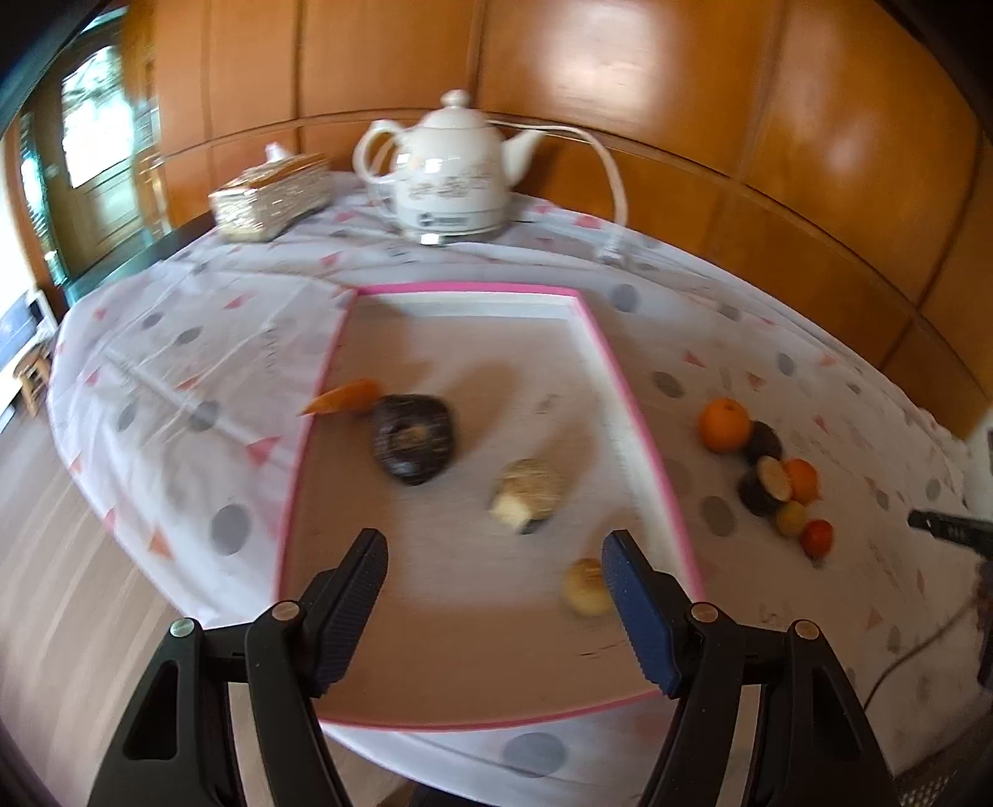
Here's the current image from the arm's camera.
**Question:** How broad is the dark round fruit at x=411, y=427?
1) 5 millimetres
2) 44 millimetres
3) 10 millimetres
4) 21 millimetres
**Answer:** 2

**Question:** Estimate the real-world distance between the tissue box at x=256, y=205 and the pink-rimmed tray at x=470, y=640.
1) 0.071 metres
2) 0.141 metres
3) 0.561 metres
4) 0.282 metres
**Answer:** 3

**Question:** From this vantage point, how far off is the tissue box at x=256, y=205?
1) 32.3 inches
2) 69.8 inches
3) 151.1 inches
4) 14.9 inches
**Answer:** 4

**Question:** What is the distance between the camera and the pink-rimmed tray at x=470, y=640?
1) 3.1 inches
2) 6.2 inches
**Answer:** 2

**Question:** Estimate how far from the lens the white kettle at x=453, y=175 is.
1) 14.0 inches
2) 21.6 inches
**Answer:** 1

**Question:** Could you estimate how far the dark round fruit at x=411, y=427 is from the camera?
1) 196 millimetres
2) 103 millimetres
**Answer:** 1

